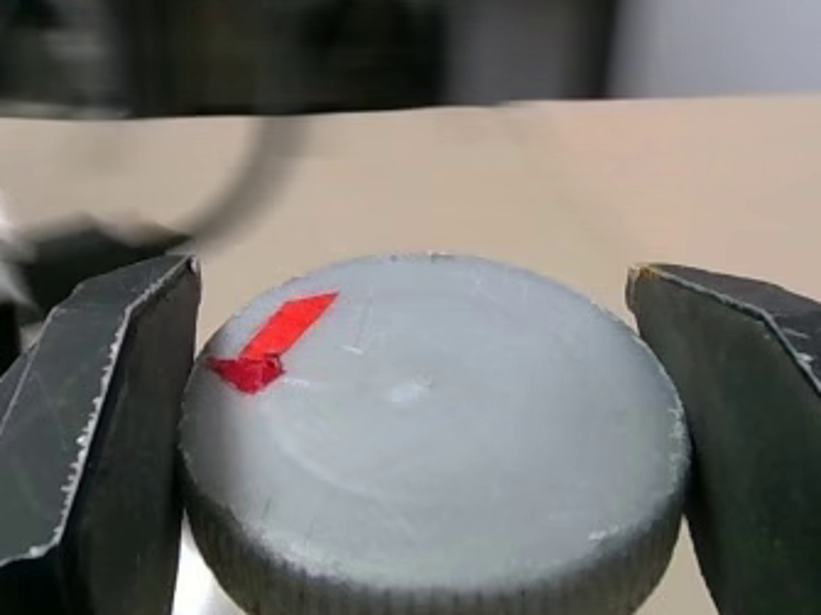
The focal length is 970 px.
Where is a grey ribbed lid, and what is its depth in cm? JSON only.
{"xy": [432, 449], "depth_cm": 8.1}
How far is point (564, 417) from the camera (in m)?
0.084
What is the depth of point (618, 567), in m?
0.075
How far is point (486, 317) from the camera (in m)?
0.096
